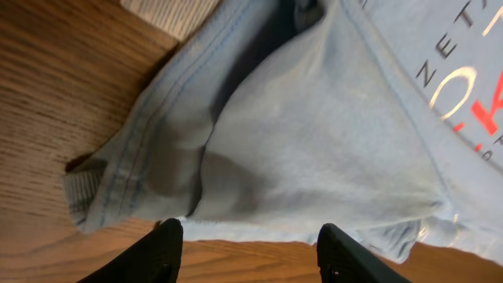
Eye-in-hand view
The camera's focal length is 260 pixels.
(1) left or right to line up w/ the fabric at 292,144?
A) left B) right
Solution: B) right
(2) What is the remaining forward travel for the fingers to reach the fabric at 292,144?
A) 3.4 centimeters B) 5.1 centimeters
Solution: B) 5.1 centimeters
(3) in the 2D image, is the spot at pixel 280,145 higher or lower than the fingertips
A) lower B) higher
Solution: B) higher
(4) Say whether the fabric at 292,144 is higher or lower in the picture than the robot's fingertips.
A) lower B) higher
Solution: B) higher
